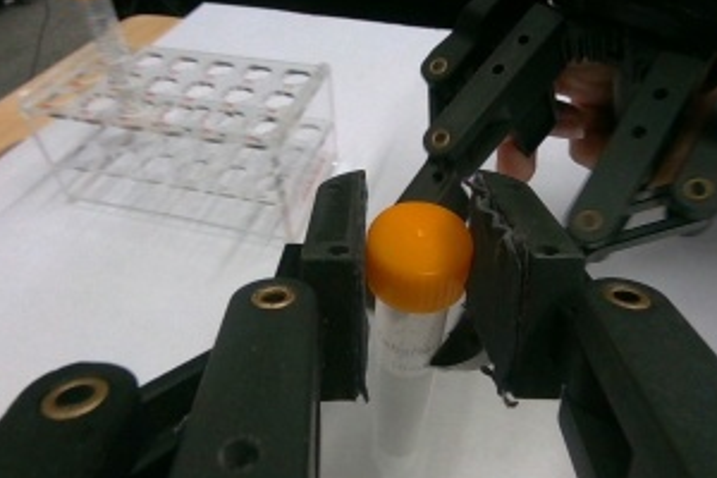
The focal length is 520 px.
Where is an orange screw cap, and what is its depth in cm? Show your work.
Location: (417, 235)
Opposite edges: (419, 204), (419, 311)
Apparent size = 311 - 204 = 107 px
True size: about 2.0 cm
Distance = focal length * true size / apparent size = 520 * 2.0 / 107 = 9.7 cm
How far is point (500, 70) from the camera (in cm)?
14.3
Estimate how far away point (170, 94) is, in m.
0.285
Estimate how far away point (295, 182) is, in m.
0.284
